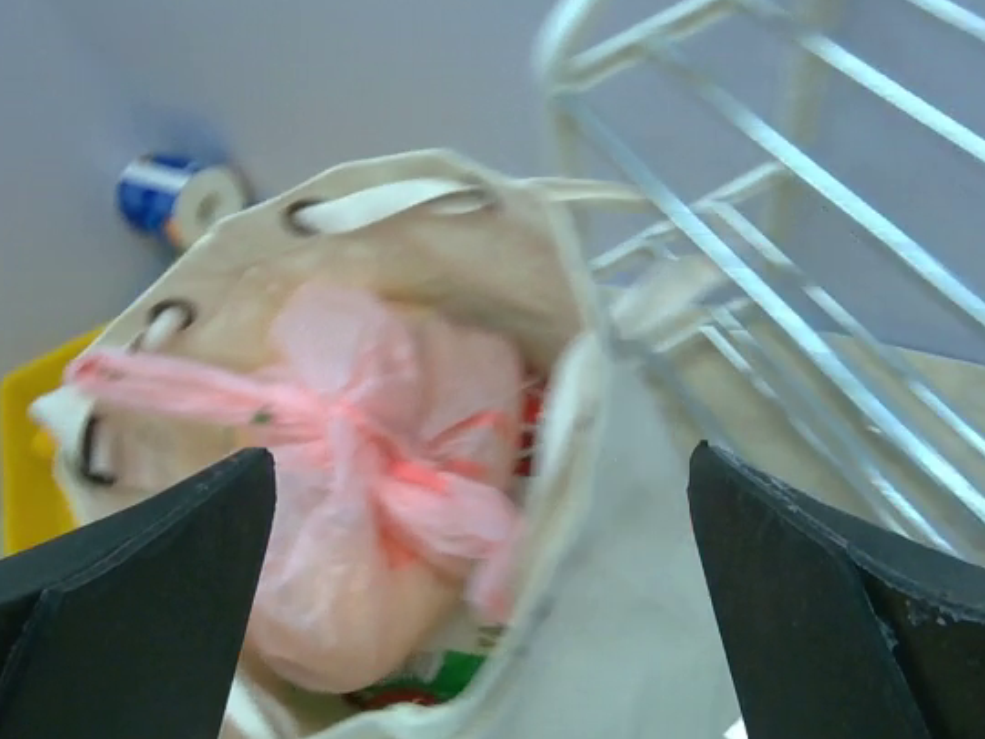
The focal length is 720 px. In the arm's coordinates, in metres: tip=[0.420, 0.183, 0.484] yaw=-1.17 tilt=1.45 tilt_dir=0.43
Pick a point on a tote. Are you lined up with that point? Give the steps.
Tote: at (602, 696)
Going straight down, the gripper lands at: (565, 609)
Gap right in the image ≈ 0.003 m
Gap up in the image ≈ -0.015 m
Image right, in the arm's axes = (cos(yaw), sin(yaw)) = (cos(-1.17), sin(-1.17)) = (0.390, -0.921)
Image up, in the arm's axes = (-sin(yaw), cos(yaw)) = (0.921, 0.390)
Move = gap right × image right + gap up × image up = 0.003 × (0.390, -0.921) + (-0.015) × (0.921, 0.390) = (-0.013, -0.009) m
Target = tip + move = (0.420, 0.183) + (-0.013, -0.009) = (0.407, 0.174) m
Distance to move = √((-0.013)² + (-0.009)²) = 0.016 m
Lined up (within 0.02 m)? 0.016 < 0.02, so yes
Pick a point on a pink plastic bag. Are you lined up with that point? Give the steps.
Pink plastic bag: at (387, 409)
Going straight down, the gripper lands at: (565, 609)
Gap right in the image ≈ -0.092 m
Gap up in the image ≈ 0.117 m
Image right, in the arm's axes = (cos(yaw), sin(yaw)) = (cos(-1.17), sin(-1.17)) = (0.390, -0.921)
Image up, in the arm's axes = (-sin(yaw), cos(yaw)) = (0.921, 0.390)
Move = gap right × image right + gap up × image up = -0.092 × (0.390, -0.921) + 0.117 × (0.921, 0.390) = (0.072, 0.130) m
Target = tip + move = (0.420, 0.183) + (0.072, 0.130) = (0.492, 0.313) m
Distance to move = √(0.072² + 0.130²) = 0.149 m
Lined up (within 0.02 m)? 0.149 ≥ 0.02, so no
